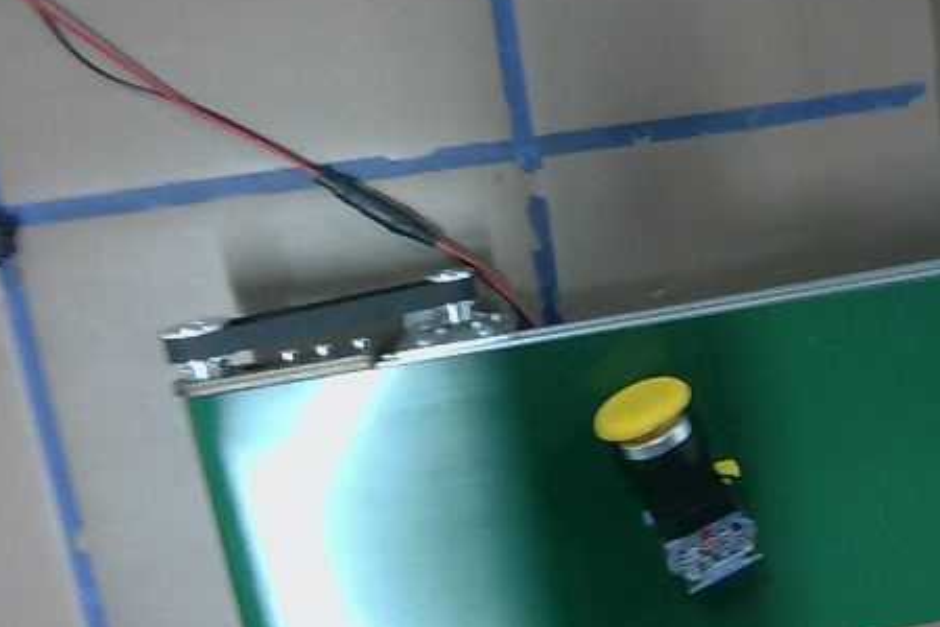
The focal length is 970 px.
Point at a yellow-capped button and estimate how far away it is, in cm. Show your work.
Location: (644, 408)
Endpoints: (596, 434), (688, 388)
Size in pixels = sqrt((688 - 596)^2 + (434 - 388)^2) = 103 px
True size ≈ 4.1 cm
Distance = focal length * true size / size in pixels = 970 * 4.1 / 103 = 38.6 cm
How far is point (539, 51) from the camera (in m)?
0.43
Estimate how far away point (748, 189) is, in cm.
44.6
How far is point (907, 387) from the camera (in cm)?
39.0
